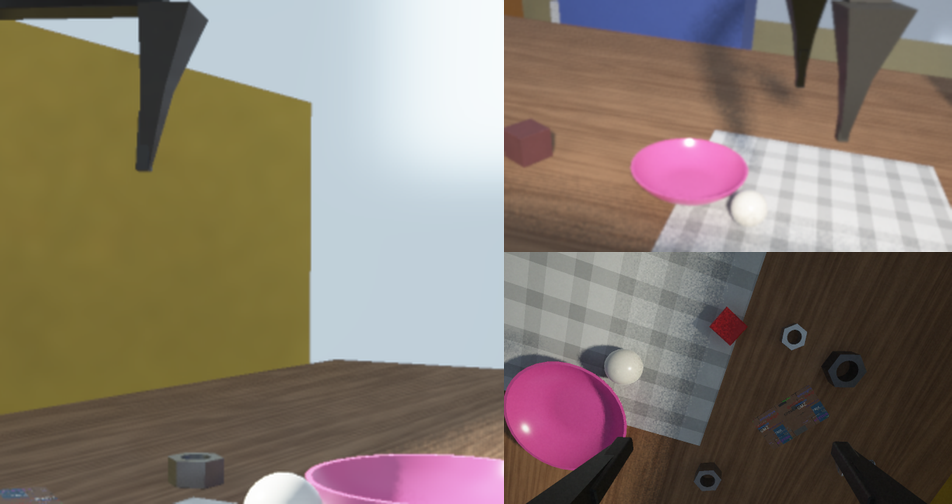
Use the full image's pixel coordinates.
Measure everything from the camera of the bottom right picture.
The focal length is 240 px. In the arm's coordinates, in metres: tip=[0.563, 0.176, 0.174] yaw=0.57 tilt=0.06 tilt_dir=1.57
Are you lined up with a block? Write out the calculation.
Block: pixel (728, 326)
Spot straight below the gripper: (728, 355)
Gap right in the image ≈ 0.000 m
Gap up in the image ≈ 0.035 m
Image right, in the arm's axes = (cos(yaw), sin(yaw)) = (cos(0.57), sin(0.57)) = (0.842, 0.540)
Image up, in the arm's axes = (-sin(yaw), cos(yaw)) = (-0.540, 0.842)
Move = gap right × image right + gap up × image up = 0.000 × (0.842, 0.540) + 0.035 × (-0.540, 0.842) = (-0.019, 0.029) m
New position = tip + move = (0.563, 0.176) + (-0.019, 0.029) = (0.544, 0.205) m
Distance to move = √((-0.019)² + 0.029²) = 0.035 m
Lined up (within 0.02 m)? 0.035 ≥ 0.02, so no
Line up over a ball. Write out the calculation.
Ball: pixel (623, 367)
Spot straight below the gripper: (728, 355)
Gap right in the image ≈ -0.109 m
Gap up in the image ≈ -0.005 m
Image right, in the arm's axes = (cos(yaw), sin(yaw)) = (cos(0.57), sin(0.57)) = (0.842, 0.540)
Image up, in the arm's axes = (-sin(yaw), cos(yaw)) = (-0.540, 0.842)
Move = gap right × image right + gap up × image up = -0.109 × (0.842, 0.540) + (-0.005) × (-0.540, 0.842) = (-0.089, -0.063) m
New position = tip + move = (0.563, 0.176) + (-0.089, -0.063) = (0.474, 0.113) m
Distance to move = √((-0.089)² + (-0.063)²) = 0.109 m
Lined up before the move (within 0.02 m)? 0.109 ≥ 0.02, so no
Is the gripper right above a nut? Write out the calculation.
Nut: pixel (799, 339)
Spot straight below the gripper: (728, 355)
Gap right in the image ≈ 0.081 m
Gap up in the image ≈ 0.021 m
Image right, in the arm's axes = (cos(yaw), sin(yaw)) = (cos(0.57), sin(0.57)) = (0.842, 0.540)
Image up, in the arm's axes = (-sin(yaw), cos(yaw)) = (-0.540, 0.842)
Move = gap right × image right + gap up × image up = 0.081 × (0.842, 0.540) + 0.021 × (-0.540, 0.842) = (0.057, 0.061) m
New position = tip + move = (0.563, 0.176) + (0.057, 0.061) = (0.620, 0.237) m
Distance to move = √(0.057² + 0.061²) = 0.083 m
Lined up (within 0.02 m)? 0.083 ≥ 0.02, so no
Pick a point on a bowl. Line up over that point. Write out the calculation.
Bowl: pixel (563, 414)
Spot straight below the gripper: (728, 355)
Gap right in the image ≈ -0.207 m
Gap up in the image ≈ -0.075 m
Image right, in the arm's axes = (cos(yaw), sin(yaw)) = (cos(0.57), sin(0.57)) = (0.842, 0.540)
Image up, in the arm's axes = (-sin(yaw), cos(yaw)) = (-0.540, 0.842)
Move = gap right × image right + gap up × image up = -0.207 × (0.842, 0.540) + (-0.075) × (-0.540, 0.842) = (-0.134, -0.175) m
New position = tip + move = (0.563, 0.176) + (-0.134, -0.175) = (0.429, 0.001) m
Distance to move = √((-0.134)² + (-0.175)²) = 0.220 m
Lined up before the move (within 0.02 m)? 0.220 ≥ 0.02, so no
